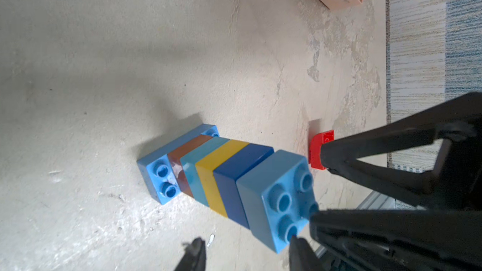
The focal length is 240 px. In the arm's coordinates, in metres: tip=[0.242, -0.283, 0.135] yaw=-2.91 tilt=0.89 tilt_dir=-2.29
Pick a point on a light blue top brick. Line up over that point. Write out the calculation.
Light blue top brick: at (275, 199)
Spot straight below the gripper: (143, 190)
Error right in the image ≈ 0.011 m
Error up in the image ≈ 0.017 m (measured parallel to the ground, though from here the point appears below the landing spot)
Image right, in the arm's axes = (cos(yaw), sin(yaw)) = (cos(-2.91), sin(-2.91)) = (-0.973, -0.230)
Image up, in the arm's axes = (-sin(yaw), cos(yaw)) = (0.230, -0.973)
Move = error right * image right + error up * image up = 0.011 * (-0.973, -0.230) + 0.017 * (0.230, -0.973) = (-0.007, -0.019) m
Target = tip + move = (0.242, -0.283) + (-0.007, -0.019) = (0.235, -0.302) m
Length of the move = sqrt((-0.007)^2 + (-0.019)^2) = 0.02025 m
Lined up to begin with (within 0.02 m)? 0.02025 >= 0.02, so no
